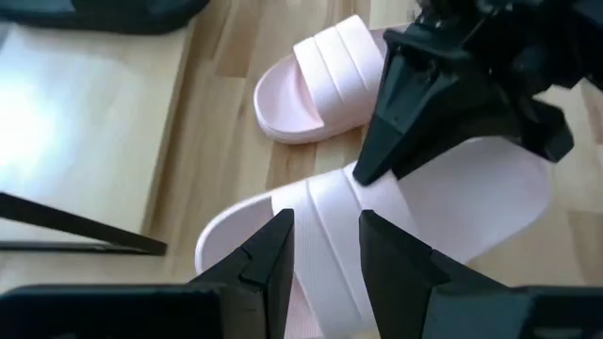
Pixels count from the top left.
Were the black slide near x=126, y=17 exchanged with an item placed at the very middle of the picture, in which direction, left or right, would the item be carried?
Left.

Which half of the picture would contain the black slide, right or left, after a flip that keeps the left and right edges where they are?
Left.

